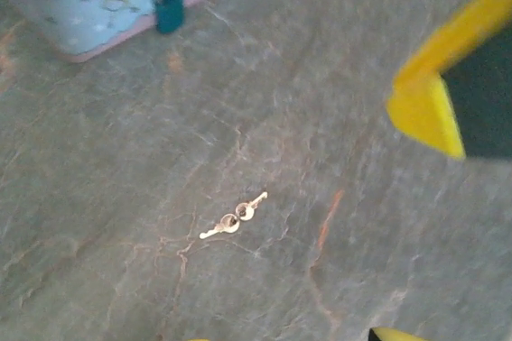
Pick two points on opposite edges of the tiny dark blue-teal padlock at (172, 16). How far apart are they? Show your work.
Physical size ≈ 2.1 cm
Endpoints: (156, 16), (183, 16)
Size in pixels = 183 - 156 = 27 px
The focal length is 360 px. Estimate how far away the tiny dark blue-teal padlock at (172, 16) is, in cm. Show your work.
Distance = focal length × physical size / size in pixels = 360 × 2.1 / 27 = 28.0 cm
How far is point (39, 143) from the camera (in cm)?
23.7
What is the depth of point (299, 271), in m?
0.267
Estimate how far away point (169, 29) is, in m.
0.281
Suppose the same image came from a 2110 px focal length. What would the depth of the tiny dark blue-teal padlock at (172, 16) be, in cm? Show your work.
Distance = focal length × physical size / size in pixels = 2110 × 2.1 / 27 = 164.1 cm
